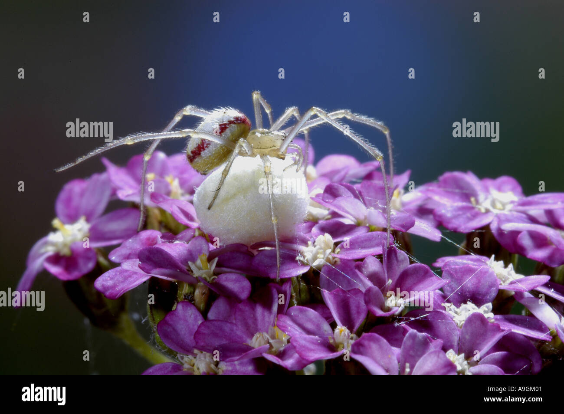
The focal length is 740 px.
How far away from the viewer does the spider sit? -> about 3.4 centimetres
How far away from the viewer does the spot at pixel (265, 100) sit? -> about 3.7 centimetres
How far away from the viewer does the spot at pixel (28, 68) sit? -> about 4.0 centimetres
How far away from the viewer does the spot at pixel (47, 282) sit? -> about 3.6 centimetres
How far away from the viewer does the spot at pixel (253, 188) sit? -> about 2.8 centimetres
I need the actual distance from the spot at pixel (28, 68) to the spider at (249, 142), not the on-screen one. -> about 1.4 centimetres
